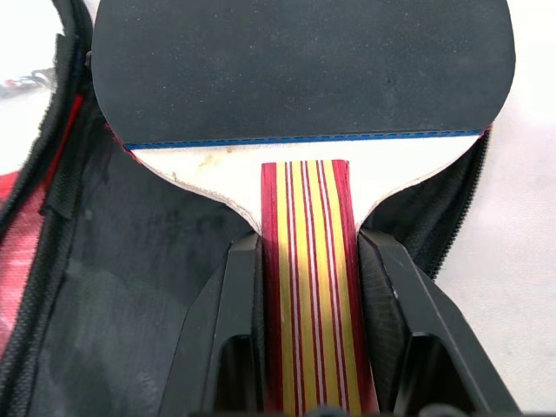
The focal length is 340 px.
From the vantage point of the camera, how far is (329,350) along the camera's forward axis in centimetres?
7.6

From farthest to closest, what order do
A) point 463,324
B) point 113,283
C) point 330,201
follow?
point 113,283, point 330,201, point 463,324

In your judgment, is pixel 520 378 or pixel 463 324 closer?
pixel 463 324

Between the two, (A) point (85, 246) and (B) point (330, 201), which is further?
(A) point (85, 246)

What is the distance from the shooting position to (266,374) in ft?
0.24

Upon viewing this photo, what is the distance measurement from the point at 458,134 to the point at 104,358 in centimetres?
13.5

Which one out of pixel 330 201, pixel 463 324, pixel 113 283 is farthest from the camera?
pixel 113 283

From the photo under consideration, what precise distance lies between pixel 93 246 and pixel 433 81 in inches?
5.15

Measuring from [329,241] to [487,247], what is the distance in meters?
0.07

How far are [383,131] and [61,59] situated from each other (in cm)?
14.4

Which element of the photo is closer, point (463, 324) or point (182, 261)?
point (463, 324)

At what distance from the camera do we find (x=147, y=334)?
115mm

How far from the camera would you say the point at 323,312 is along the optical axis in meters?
0.08

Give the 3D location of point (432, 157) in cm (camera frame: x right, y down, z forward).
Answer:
(4.8, -1.5, 10.3)

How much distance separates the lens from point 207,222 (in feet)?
0.42

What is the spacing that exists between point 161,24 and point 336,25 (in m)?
0.06

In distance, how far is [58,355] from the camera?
113 millimetres

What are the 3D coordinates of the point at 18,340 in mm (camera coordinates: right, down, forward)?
(-85, 44, 113)

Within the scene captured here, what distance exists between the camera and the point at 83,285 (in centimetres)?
12.1

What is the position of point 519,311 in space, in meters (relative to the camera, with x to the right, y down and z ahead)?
(0.082, 0.035, 0.114)

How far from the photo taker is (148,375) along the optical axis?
0.359 ft

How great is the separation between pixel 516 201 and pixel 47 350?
0.572ft

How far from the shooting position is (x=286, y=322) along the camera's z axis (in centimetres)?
7.8
